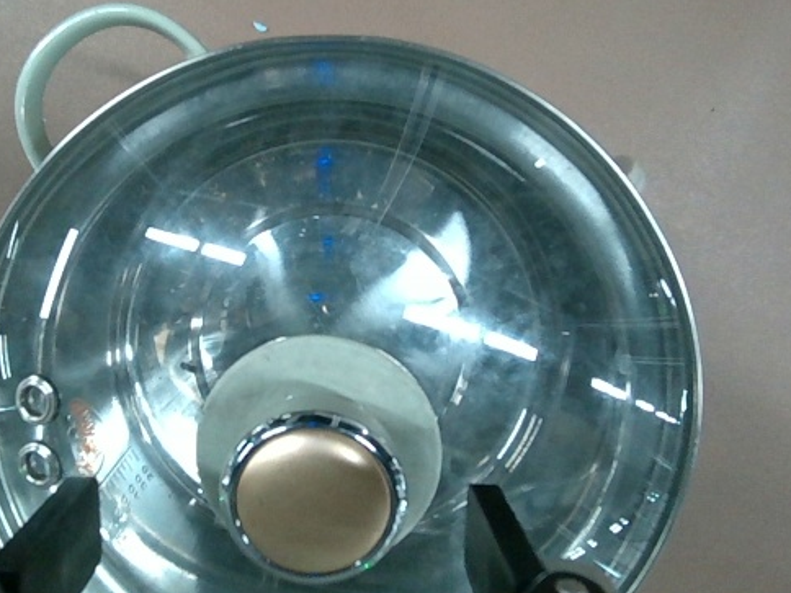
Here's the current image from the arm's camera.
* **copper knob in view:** yes
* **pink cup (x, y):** pink cup not visible
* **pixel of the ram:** no ram in this image
